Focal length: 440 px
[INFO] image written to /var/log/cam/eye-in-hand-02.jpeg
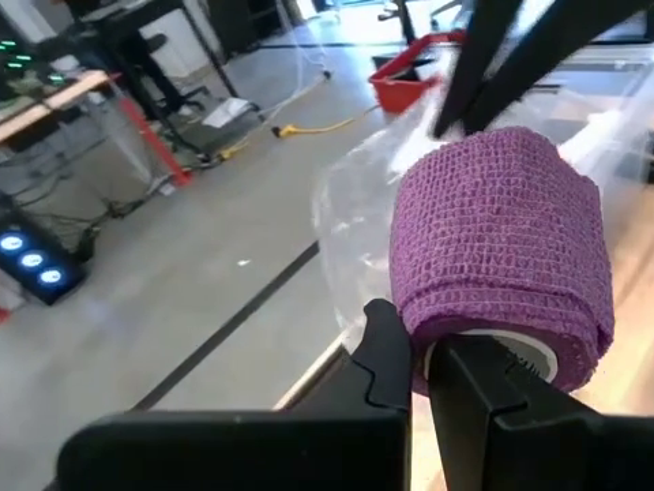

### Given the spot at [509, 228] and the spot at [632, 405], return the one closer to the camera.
spot at [509, 228]

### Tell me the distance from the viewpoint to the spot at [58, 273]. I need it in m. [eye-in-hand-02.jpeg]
2.452

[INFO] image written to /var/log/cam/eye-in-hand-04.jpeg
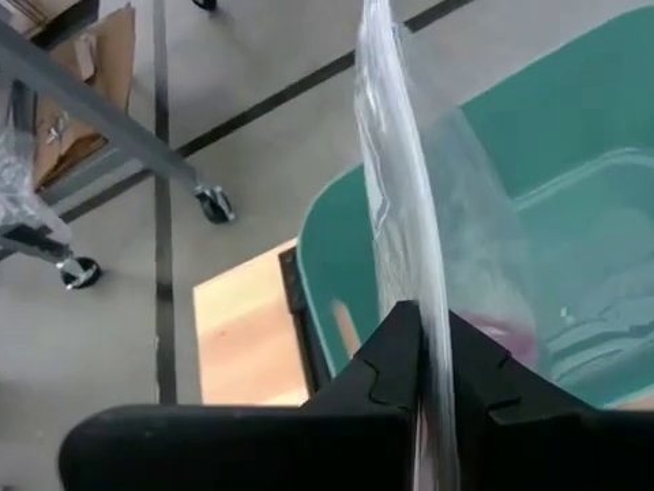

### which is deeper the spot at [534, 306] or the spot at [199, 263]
spot at [199, 263]

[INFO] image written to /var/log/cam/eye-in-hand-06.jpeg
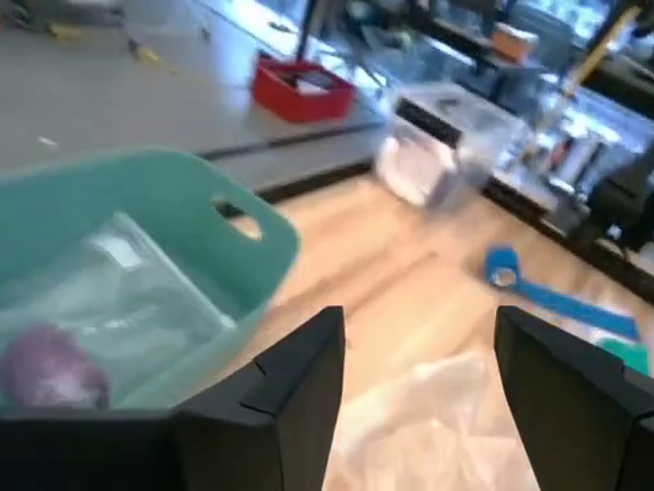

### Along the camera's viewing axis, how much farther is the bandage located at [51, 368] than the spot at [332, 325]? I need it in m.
0.247

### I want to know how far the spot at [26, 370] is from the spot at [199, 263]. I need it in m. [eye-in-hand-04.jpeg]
0.799

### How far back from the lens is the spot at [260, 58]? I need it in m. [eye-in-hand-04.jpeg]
1.867

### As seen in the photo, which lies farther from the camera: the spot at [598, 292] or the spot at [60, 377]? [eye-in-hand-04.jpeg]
spot at [60, 377]

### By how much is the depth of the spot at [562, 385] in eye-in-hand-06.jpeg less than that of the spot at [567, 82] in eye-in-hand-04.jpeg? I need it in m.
0.206

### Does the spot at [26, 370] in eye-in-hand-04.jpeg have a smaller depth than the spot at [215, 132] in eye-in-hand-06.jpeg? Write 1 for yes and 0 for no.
1

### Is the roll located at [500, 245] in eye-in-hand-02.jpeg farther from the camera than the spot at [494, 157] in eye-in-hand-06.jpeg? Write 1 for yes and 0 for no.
0

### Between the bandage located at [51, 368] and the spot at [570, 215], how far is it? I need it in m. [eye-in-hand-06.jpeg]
0.908

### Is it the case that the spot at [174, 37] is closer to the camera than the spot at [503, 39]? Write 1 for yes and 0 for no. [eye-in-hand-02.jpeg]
0

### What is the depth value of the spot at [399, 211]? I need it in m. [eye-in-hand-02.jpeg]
0.120

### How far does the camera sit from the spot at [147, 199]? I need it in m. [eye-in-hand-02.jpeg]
3.155

